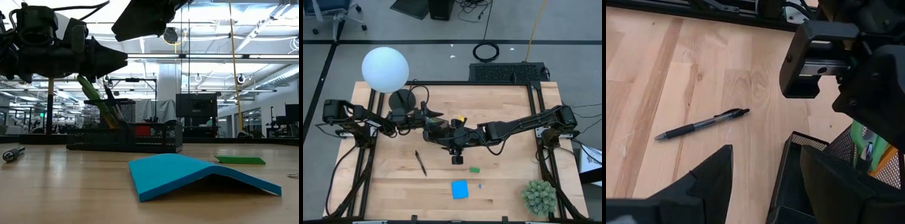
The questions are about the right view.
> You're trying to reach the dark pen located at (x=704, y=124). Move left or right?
Should be left.
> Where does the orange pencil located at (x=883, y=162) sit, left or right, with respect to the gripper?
I'm going with right.
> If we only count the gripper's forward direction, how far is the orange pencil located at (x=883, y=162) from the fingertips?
Approximately 10.1 centimetres.
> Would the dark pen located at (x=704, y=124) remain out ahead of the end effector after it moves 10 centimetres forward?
Yep
